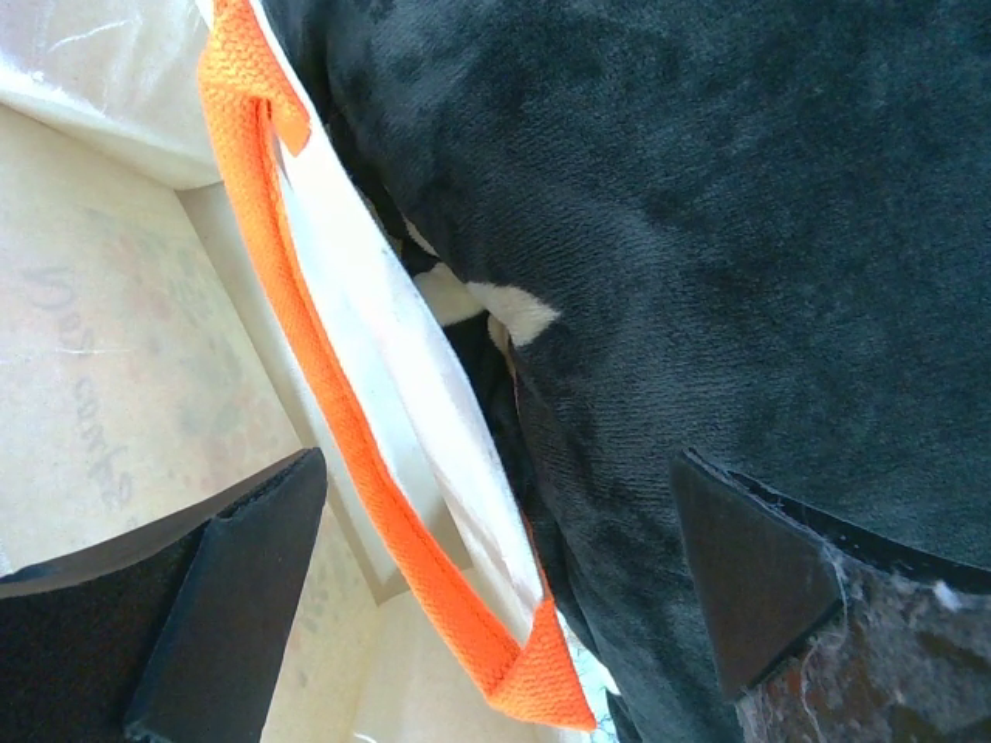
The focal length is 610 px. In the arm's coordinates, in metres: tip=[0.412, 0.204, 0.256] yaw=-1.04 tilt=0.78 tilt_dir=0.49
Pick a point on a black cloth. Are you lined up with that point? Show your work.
Black cloth: at (737, 192)
Going straight down, the gripper lands at: (496, 440)
Error right in the picture ≈ 0.068 m
Error up in the picture ≈ 0.068 m
Picture right, in the arm's axes = (cos(yaw), sin(yaw)) = (cos(-1.04), sin(-1.04)) = (0.506, -0.862)
Picture up, in the arm's axes = (-sin(yaw), cos(yaw)) = (0.862, 0.506)
Move = error right * picture right + error up * picture up = 0.068 * (0.506, -0.862) + 0.068 * (0.862, 0.506) = (0.093, -0.024) m
Target = tip + move = (0.412, 0.204) + (0.093, -0.024) = (0.505, 0.180) m
Length of the move = sqrt(0.093^2 + (-0.024)^2) = 0.096 m
Lined up (within 0.02 m)? 0.096 >= 0.02, so no
